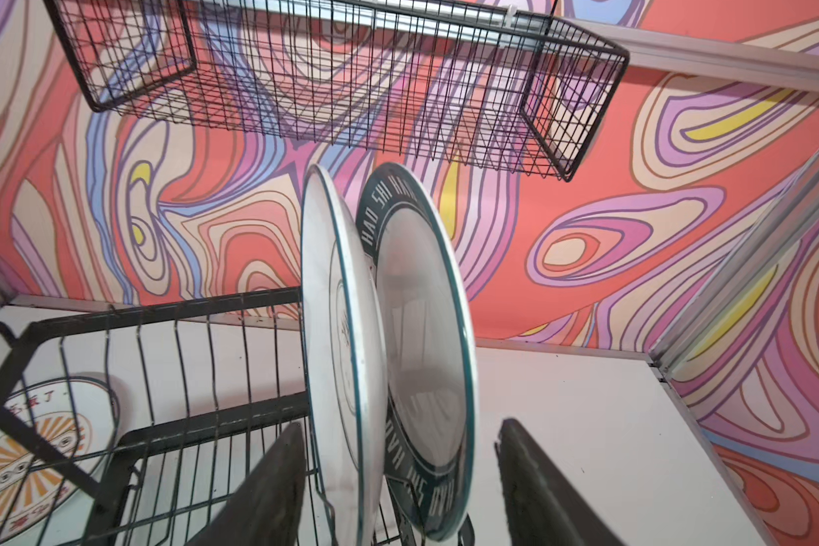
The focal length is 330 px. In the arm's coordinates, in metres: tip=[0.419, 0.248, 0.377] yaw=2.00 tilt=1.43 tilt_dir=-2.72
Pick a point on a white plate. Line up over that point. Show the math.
White plate: at (337, 364)
Where the gripper would land: (386, 480)
Error right in the picture ~ -0.029 m
Error up in the picture ~ 0.093 m
Picture right, in the arm's axes = (cos(yaw), sin(yaw)) = (cos(2.00), sin(2.00)) = (-0.416, 0.909)
Picture up, in the arm's axes = (-sin(yaw), cos(yaw)) = (-0.909, -0.416)
Move = error right * picture right + error up * picture up = -0.029 * (-0.416, 0.909) + 0.093 * (-0.909, -0.416) = (-0.072, -0.065) m
New position = tip + move = (0.419, 0.248) + (-0.072, -0.065) = (0.347, 0.183) m
Length of the move = sqrt((-0.072)**2 + (-0.065)**2) = 0.097 m
Lined up already (within 0.02 m)? 0.097 >= 0.02, so no
